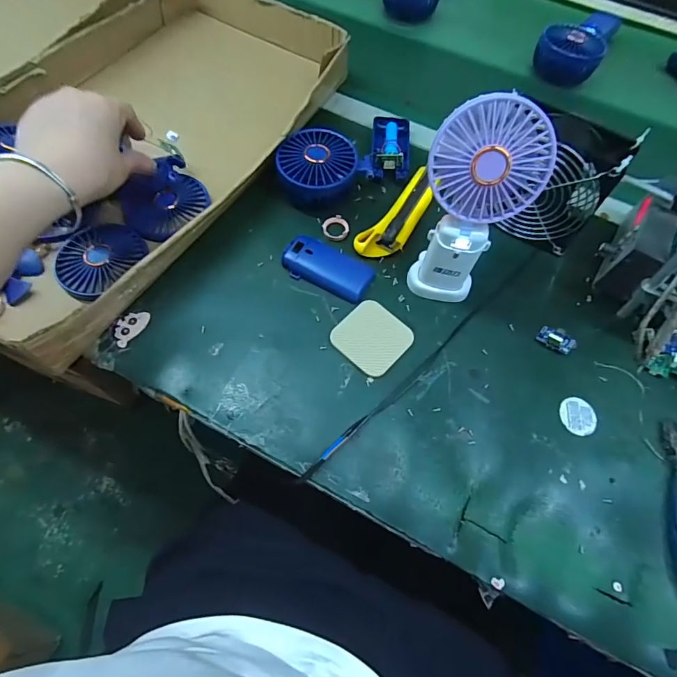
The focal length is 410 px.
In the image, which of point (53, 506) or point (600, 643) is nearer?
point (600, 643)

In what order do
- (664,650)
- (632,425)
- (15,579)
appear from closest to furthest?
(664,650)
(632,425)
(15,579)

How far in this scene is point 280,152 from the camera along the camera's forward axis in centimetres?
44.4

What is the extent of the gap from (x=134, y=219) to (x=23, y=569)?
0.926 metres

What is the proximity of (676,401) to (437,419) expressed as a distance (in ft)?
0.736

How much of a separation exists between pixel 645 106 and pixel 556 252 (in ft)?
1.025

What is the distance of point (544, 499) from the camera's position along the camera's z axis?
347 mm

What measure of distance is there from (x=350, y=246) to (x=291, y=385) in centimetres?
16.6

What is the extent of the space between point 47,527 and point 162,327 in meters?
0.863

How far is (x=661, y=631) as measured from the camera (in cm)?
31.2

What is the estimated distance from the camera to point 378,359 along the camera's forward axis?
0.393 meters

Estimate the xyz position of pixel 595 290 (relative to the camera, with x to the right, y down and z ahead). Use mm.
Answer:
(264, -50, 426)

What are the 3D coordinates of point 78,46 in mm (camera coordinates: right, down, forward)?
(-314, -352, 500)

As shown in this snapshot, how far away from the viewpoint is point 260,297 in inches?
16.42

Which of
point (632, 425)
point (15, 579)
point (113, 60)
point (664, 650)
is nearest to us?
point (664, 650)

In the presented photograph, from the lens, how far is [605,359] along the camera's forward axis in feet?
1.287

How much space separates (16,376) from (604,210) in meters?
1.283

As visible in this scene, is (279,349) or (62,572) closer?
(279,349)

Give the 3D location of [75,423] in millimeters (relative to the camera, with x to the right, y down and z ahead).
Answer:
(-726, 234, 1145)

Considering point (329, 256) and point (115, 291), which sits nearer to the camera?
point (115, 291)

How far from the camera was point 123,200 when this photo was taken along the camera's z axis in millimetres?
452

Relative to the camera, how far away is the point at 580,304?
42.5 centimetres

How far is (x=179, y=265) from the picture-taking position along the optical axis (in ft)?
1.409
